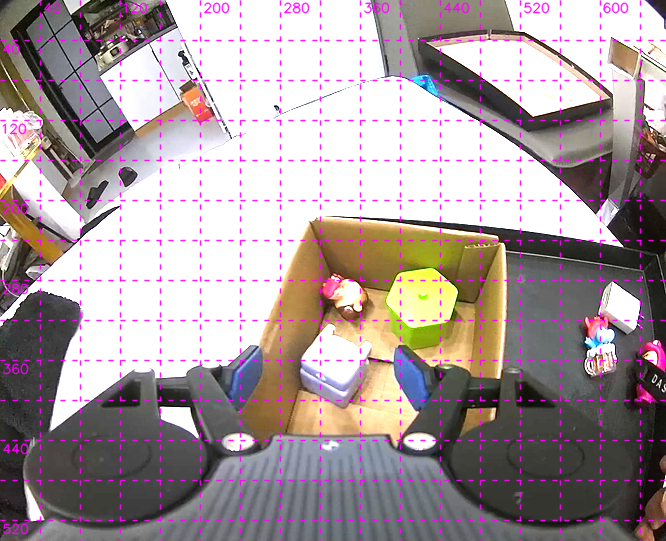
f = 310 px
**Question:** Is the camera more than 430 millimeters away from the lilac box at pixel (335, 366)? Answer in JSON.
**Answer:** {"value": false}

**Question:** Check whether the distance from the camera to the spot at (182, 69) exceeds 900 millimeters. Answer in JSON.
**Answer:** {"value": true}

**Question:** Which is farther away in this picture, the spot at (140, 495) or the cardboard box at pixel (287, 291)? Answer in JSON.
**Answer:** {"value": "cardboard box at pixel (287, 291)"}

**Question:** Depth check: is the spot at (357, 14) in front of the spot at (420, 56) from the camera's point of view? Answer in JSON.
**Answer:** {"value": false}

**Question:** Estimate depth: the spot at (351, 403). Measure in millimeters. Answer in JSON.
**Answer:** {"value_mm": 240}

